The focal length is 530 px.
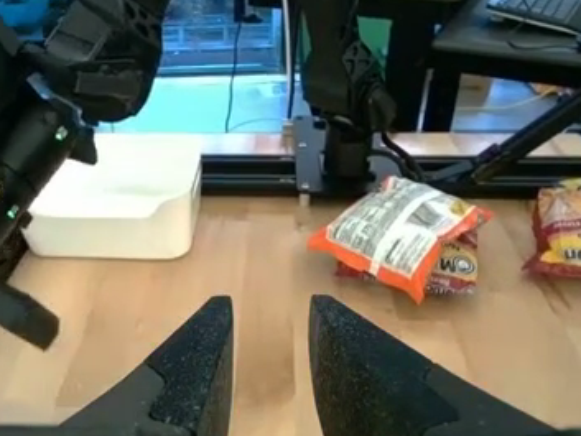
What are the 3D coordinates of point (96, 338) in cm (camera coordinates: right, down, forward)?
(-17.4, 10.8, 45.9)

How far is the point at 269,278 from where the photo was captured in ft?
1.766

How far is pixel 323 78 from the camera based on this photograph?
57.0 cm

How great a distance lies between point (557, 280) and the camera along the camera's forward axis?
0.557 metres

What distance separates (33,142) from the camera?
0.315 meters

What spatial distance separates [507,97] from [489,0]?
1.954m

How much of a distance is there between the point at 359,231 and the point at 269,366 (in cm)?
15.3

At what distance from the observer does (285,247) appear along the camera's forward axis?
0.581m

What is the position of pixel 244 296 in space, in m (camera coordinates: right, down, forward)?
(-0.046, 0.077, 0.516)

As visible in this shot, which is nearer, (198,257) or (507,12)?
(198,257)

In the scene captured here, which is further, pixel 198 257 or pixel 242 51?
pixel 242 51

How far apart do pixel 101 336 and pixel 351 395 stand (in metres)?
0.428

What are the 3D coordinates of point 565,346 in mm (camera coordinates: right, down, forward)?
(231, 110, 485)

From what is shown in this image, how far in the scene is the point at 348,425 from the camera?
83 mm

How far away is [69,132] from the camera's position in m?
0.336

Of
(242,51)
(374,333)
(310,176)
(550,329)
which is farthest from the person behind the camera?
(242,51)

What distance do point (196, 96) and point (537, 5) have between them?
82.15 inches

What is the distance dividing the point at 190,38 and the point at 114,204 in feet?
9.124

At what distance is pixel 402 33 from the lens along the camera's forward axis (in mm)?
1022

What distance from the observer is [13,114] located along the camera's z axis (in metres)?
0.310

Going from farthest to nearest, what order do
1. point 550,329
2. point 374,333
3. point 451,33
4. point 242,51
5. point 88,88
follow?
point 242,51, point 451,33, point 550,329, point 88,88, point 374,333

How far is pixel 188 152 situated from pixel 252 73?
269.3 cm
